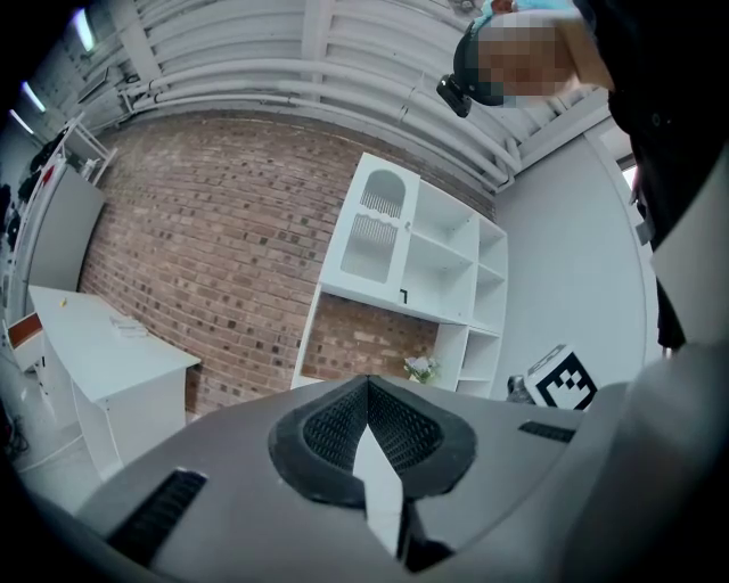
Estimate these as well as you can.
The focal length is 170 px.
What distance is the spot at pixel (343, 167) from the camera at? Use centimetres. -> ~99.2 cm.
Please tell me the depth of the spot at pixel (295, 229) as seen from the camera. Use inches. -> ~34.4 in.
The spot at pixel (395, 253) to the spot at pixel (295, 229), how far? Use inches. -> ~22.6 in.
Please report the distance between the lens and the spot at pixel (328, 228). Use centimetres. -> ~92.3 cm.
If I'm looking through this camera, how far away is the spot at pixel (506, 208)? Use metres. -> ~1.240 m.
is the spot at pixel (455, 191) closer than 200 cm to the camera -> Yep.
